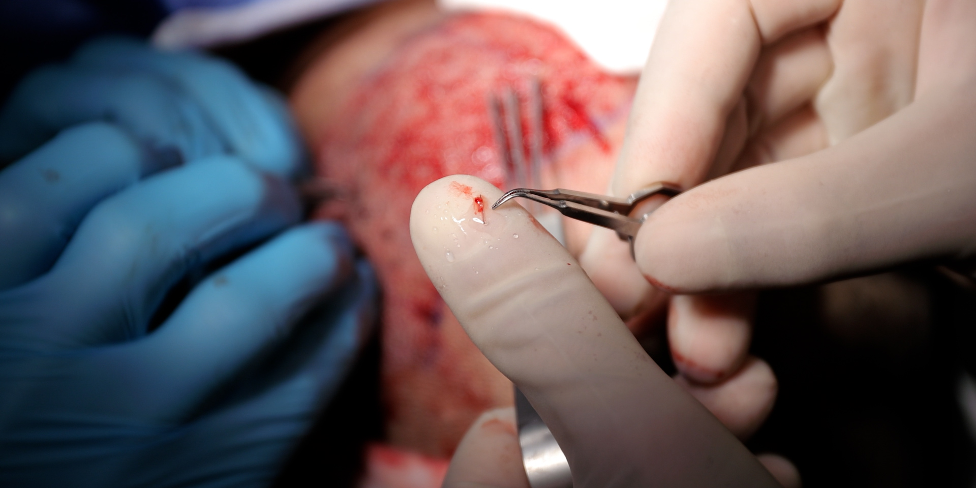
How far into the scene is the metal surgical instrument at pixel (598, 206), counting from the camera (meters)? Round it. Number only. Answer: 0.13
